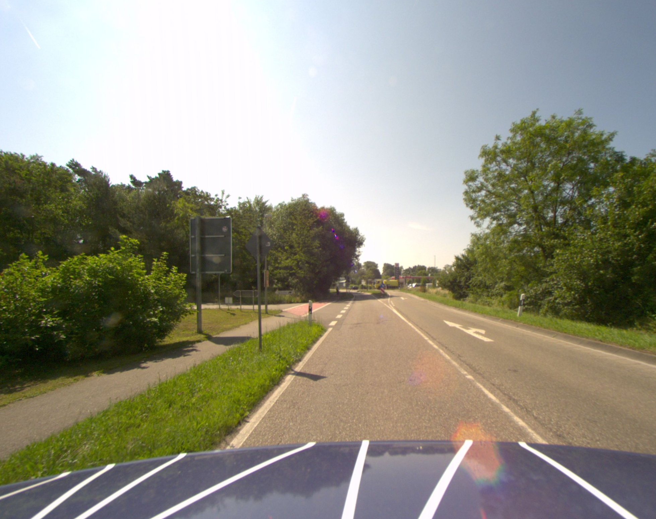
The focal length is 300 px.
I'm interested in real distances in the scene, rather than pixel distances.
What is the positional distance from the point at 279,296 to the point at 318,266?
8.77 m

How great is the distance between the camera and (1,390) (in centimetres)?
672

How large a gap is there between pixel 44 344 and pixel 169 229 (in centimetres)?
2701

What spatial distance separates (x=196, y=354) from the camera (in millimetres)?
8972

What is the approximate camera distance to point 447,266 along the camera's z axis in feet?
98.0

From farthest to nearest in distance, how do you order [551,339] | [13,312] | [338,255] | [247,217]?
[338,255]
[247,217]
[13,312]
[551,339]

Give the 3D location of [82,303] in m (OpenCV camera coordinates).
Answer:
(-5.85, 1.13, 8.20)

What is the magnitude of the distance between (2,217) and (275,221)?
24.9 metres

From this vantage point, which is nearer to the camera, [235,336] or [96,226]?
[235,336]

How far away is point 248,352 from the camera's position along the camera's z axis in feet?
25.5

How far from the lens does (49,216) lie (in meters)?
31.6

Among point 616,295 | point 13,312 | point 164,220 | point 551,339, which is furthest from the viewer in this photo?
point 164,220

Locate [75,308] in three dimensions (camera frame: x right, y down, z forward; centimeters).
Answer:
(-602, 124, 824)

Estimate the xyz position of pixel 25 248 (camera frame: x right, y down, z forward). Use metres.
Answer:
(-25.74, -0.70, 30.44)

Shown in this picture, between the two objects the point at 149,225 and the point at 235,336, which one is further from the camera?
the point at 149,225

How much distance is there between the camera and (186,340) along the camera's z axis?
38.9ft

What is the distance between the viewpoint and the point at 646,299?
8915 millimetres

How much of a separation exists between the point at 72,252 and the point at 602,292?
129 ft

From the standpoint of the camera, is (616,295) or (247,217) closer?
(616,295)

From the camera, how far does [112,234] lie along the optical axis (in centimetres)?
3212

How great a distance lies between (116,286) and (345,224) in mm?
36574

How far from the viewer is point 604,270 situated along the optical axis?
990cm

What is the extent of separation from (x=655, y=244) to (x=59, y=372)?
18.9m
